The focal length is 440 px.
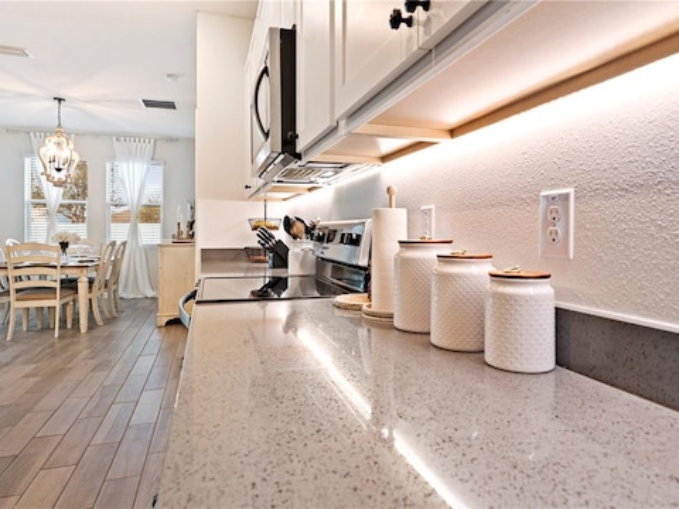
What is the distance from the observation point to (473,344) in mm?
757

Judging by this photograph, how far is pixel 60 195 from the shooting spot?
21.2 feet

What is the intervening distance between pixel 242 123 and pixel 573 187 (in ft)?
9.58

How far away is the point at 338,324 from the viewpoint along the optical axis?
1.03 meters

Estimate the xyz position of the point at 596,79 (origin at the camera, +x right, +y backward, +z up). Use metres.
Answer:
(0.39, -0.64, 0.26)

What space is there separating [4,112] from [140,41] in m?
3.24

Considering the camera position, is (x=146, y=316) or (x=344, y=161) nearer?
(x=344, y=161)

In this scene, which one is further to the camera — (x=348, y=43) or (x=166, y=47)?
(x=166, y=47)

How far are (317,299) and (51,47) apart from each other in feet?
12.4

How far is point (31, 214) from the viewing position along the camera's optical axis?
21.4 ft

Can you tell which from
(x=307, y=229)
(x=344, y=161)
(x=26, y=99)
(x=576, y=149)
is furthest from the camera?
(x=26, y=99)

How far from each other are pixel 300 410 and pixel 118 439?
2033mm

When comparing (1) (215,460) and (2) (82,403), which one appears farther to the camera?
(2) (82,403)

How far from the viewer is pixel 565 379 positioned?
0.63 m

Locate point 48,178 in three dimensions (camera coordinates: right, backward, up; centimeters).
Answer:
(-329, -511, 86)

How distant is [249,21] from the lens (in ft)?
10.9

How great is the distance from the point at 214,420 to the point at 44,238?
24.2 feet

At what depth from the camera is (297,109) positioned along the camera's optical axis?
1364 millimetres

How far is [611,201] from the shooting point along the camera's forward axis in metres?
0.63

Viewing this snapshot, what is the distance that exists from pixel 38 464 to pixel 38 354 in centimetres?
205

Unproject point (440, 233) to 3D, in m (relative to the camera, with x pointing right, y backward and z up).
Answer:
(0.26, -1.09, 0.05)

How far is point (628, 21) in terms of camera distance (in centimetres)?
50

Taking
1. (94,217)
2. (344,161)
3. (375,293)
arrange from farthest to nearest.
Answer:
(94,217) > (344,161) > (375,293)
